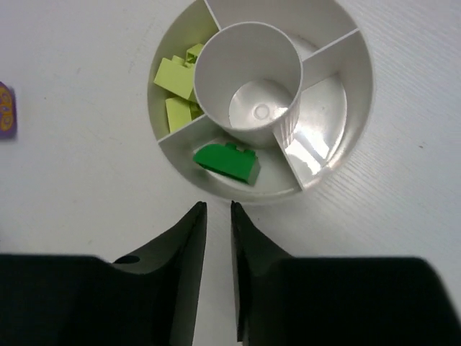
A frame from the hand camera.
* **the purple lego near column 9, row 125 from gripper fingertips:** 0.310m
